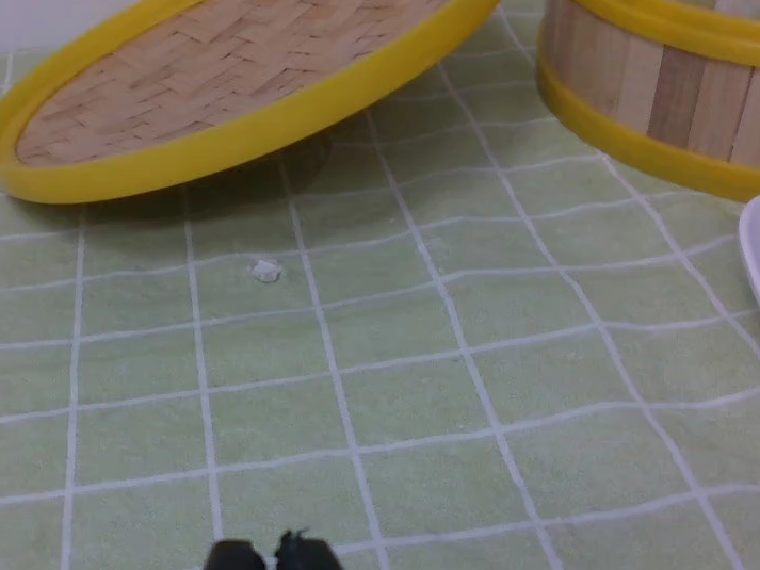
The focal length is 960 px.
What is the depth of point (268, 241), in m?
0.40
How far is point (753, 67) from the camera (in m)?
0.37
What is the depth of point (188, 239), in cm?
40.8
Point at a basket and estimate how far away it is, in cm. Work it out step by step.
Position in the image: (748, 107)
Edge pixels: (715, 193), (749, 19)
Apparent size = √((749 − 715)² + (193 − 19)²) = 177 px
Real size ≈ 6.9 cm
Distance from the camera = focal length × real size / apparent size = 960 × 6.9 / 177 = 37.4 cm
